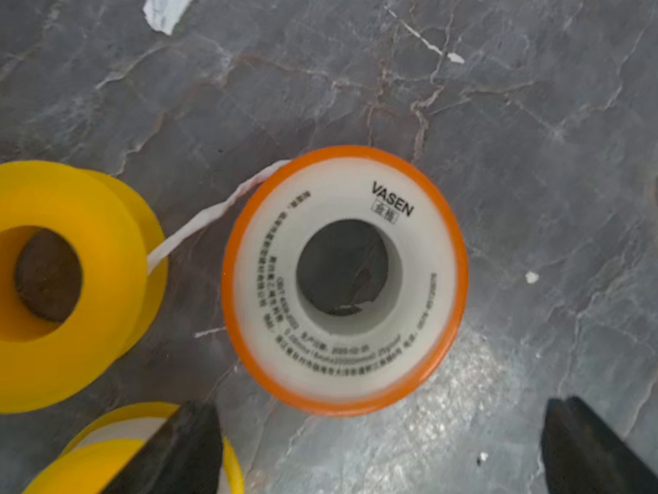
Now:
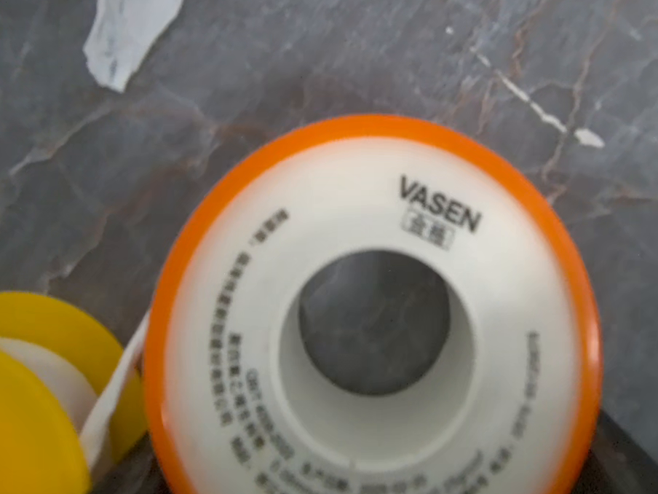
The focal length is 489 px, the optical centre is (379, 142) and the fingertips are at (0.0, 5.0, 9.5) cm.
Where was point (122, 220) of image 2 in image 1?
[173, 115]
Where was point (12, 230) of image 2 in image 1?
[99, 124]
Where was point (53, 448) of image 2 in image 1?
[130, 247]
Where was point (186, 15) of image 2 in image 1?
out of view
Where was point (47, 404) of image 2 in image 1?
[128, 219]
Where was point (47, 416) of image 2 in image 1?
[128, 226]
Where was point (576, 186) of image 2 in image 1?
[449, 86]
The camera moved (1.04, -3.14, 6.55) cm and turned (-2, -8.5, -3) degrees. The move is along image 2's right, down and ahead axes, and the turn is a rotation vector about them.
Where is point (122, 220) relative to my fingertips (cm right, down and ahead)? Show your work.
In image 1: (173, 115)
Lens distortion: small
With the camera's turn undone = (173, 115) rotated by (2, 8.5, 3) degrees = (256, 91)
Parallax in x = 256 − 122 = 134 px
Pixels from centre = 256 − 379 = -123 px
Depth = (focal length × move right − pixels from centre × move ahead) / parallax = (489 × 1.04 − (-123) × 6.55) / 134 = (508.56 − (-805.65)) / 134 = 1314.21 / 134 = 9.8 cm
Right of the camera = (x − centre x) × depth / focal length = (122 − 379) × 9.8 / 489 = -5.2 cm
Down from the camera = (y − centre y) × depth / focal length = (220 − 142) × 9.8 / 489 = 1.6 cm
Offset = (right, down, depth) − fingertips = (-5.2, 1.6, 9.8) − (0.0, 5.0, 9.5) = (-5.2, -3.4, 0.3) cm
If I closed now, would that point be between the fingertips? no
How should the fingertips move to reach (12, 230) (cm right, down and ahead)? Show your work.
In image 1: (99, 124)
Lens distortion: small
With the camera's turn undone = (99, 124) rotated by (2, 8.5, 3) degrees = (189, 97)
Parallax in x = 189 − 12 = 177 px
Pixels from centre = 189 − 379 = -190 px
Depth = (focal length × move right − pixels from centre × move ahead) / parallax = (489 × 1.04 − (-190) × 6.55) / 177 = (508.56 − (-1244.5)) / 177 = 1753.06 / 177 = 9.9 cm
Right of the camera = (x − centre x) × depth / focal length = (12 − 379) × 9.9 / 489 = -7.4 cm
Down from the camera = (y − centre y) × depth / focal length = (230 − 142) × 9.9 / 489 = 1.8 cm
Offset = (right, down, depth) − fingertips = (-7.4, 1.8, 9.9) − (0.0, 5.0, 9.5) = (-7.4, -3.2, 0.4) cm
If I closed now, would that point be between the fingertips? no
